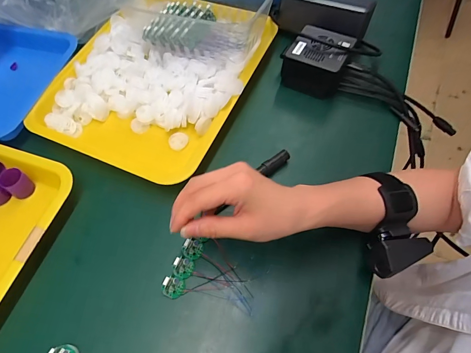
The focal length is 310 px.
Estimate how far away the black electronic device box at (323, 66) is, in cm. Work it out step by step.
Opposite edges: (328, 30), (302, 93)
Real size ≈ 9.7 cm
Size in pixels = sqrt((328 - 302)^2 + (93 - 30)^2) = 68 px
Distance = focal length * real size / size in pixels = 310 * 9.7 / 68 = 44.2 cm
